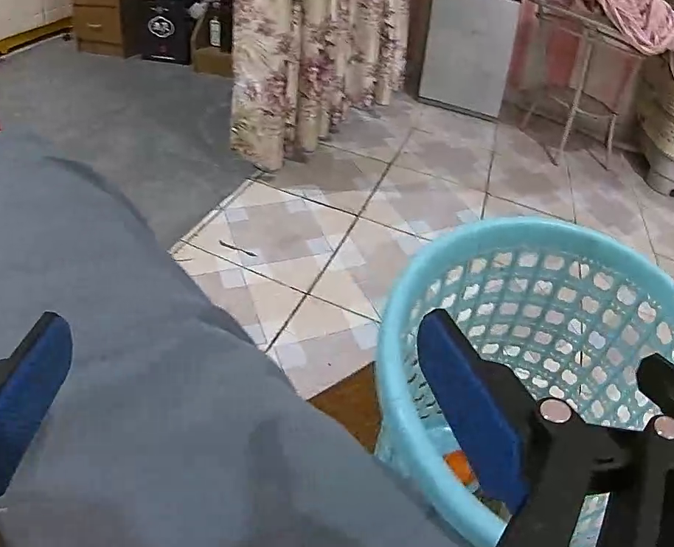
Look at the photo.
What's the range from the camera to the spot at pixel (174, 31)? Use m. Answer: The camera sees the spot at pixel (174, 31) at a depth of 1.76 metres.
Which is the more distant of the spot at pixel (396, 131) and the spot at pixel (405, 256)? Answer: Ranking the spot at pixel (396, 131) and the spot at pixel (405, 256) by depth, the farther comes out as the spot at pixel (396, 131).
the depth at the spot at pixel (248, 256)? Use m. Answer: The spot at pixel (248, 256) has a depth from the camera of 0.99 metres.
What distance is there between the spot at pixel (405, 256) and the spot at pixel (396, 131)? Use m. Answer: Measured point to point, the spot at pixel (405, 256) and the spot at pixel (396, 131) are 0.66 metres apart.
If I'm looking through this camera, how far away is the spot at pixel (358, 312)? Use m. Answer: In camera coordinates, the spot at pixel (358, 312) has a depth of 0.92 metres.
Is the spot at pixel (98, 91) nearer the camera than the spot at pixel (321, 172), or is it the reverse? Answer: The spot at pixel (98, 91) and the spot at pixel (321, 172) differ in depth, and the closer of them is the spot at pixel (321, 172).
Give an estimate of the distance between the spot at pixel (248, 256) and the spot at pixel (358, 312). Use m. Answer: As the crow flies, the spot at pixel (248, 256) to the spot at pixel (358, 312) is 0.27 metres.
